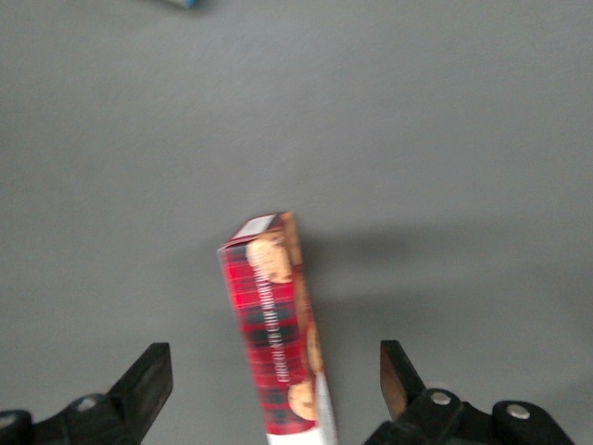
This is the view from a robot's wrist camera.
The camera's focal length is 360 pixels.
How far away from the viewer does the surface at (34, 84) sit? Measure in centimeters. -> 29.7
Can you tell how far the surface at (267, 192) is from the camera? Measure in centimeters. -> 31.0
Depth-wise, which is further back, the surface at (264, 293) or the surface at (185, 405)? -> surface at (185, 405)
